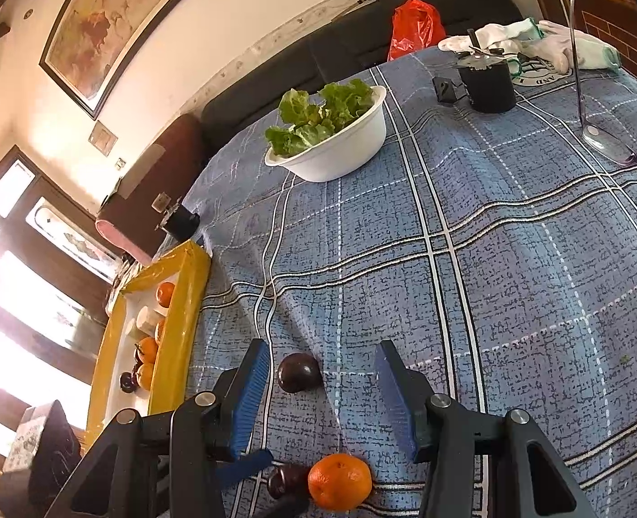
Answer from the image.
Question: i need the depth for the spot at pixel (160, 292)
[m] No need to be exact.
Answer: Roughly 0.33 m.

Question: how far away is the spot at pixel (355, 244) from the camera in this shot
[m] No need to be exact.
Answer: Roughly 0.22 m.

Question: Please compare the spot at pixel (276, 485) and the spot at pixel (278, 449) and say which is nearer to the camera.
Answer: The spot at pixel (276, 485).

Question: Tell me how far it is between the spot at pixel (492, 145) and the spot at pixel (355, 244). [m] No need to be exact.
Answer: Roughly 0.15 m.

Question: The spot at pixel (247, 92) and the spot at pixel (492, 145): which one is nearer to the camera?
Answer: The spot at pixel (492, 145).

